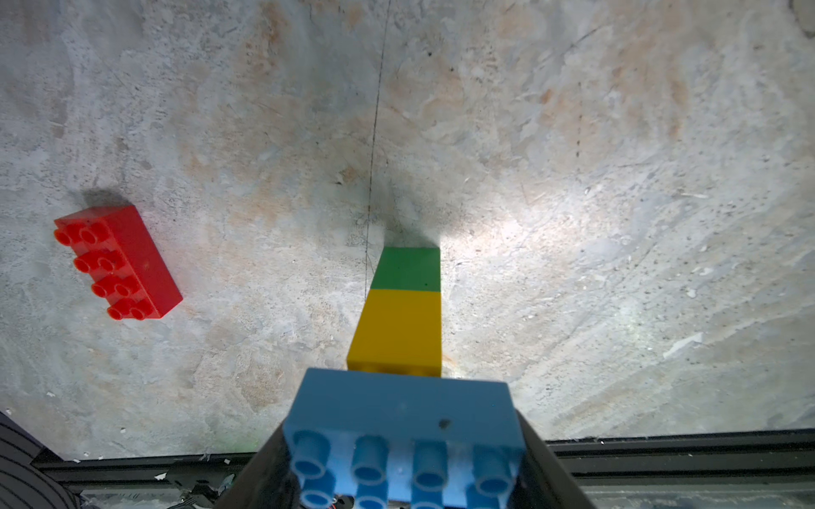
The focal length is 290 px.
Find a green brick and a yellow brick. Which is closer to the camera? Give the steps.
Green brick: at (408, 269), depth ≈ 13.6 cm
Yellow brick: at (397, 338), depth ≈ 10.0 cm
Compare the depths: 10.0 < 13.6
Answer: yellow brick
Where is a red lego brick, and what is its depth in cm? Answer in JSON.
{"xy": [106, 234], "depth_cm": 15.3}
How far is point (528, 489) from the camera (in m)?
0.071
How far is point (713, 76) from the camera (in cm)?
10.8
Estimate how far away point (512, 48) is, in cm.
11.1
